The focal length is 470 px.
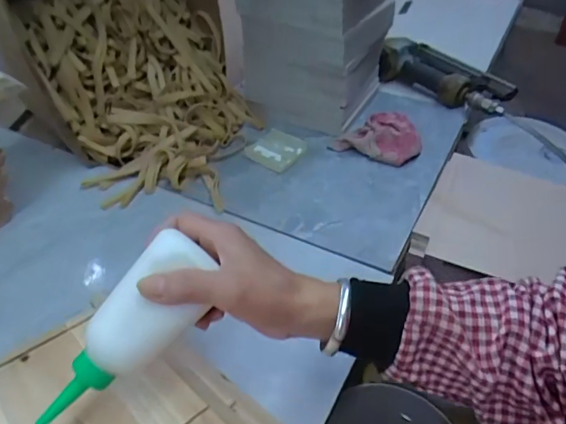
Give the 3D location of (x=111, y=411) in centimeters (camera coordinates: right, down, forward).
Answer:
(-13.6, 15.9, 36.9)

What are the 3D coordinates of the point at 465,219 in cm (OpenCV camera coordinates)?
(23.5, 1.0, 59.9)

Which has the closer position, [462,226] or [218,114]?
[462,226]

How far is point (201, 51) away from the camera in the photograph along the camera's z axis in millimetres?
761

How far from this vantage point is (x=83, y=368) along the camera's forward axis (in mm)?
317

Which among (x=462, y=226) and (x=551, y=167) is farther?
(x=551, y=167)

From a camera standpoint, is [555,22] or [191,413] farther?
[555,22]

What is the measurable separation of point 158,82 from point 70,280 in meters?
0.334

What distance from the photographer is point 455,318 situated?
0.340 m

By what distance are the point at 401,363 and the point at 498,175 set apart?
0.421 metres

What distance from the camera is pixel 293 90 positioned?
2.405 feet

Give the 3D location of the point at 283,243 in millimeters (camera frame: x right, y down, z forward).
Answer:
(0, 38, 571)

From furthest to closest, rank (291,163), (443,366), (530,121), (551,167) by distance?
(530,121), (551,167), (291,163), (443,366)

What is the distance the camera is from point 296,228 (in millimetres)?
581

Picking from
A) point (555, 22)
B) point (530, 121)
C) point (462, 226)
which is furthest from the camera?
point (555, 22)

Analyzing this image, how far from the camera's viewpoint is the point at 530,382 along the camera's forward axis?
0.318m

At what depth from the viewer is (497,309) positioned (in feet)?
1.128

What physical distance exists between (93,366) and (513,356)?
291mm

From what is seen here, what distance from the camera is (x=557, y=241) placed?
589mm

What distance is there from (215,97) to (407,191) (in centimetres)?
34.0

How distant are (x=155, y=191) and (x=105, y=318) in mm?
334

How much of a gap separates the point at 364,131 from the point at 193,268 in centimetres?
47.7

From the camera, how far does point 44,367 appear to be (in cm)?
40.5
